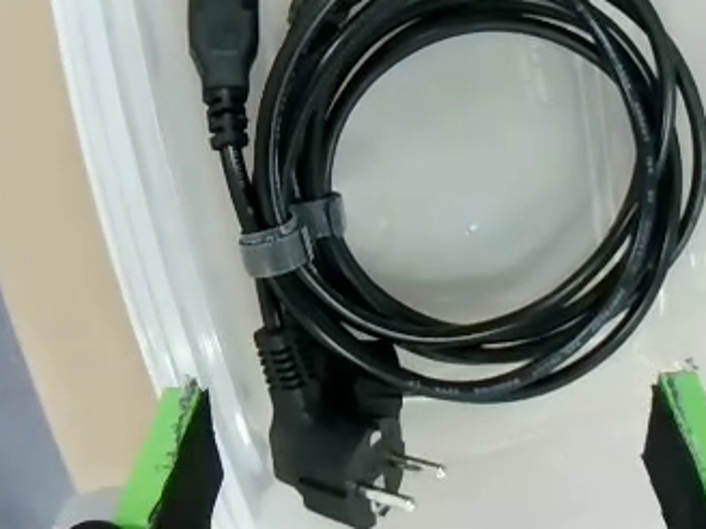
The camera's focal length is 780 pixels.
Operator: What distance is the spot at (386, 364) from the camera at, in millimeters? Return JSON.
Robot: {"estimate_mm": 248}
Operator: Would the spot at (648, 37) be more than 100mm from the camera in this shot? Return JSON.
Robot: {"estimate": true}
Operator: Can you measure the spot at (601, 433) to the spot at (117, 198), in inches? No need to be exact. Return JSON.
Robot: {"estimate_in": 10}
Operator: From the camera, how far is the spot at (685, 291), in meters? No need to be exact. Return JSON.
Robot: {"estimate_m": 0.30}
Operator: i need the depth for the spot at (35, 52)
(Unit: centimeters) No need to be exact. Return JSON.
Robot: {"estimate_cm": 26}
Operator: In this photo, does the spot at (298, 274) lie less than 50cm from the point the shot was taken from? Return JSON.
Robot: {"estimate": true}
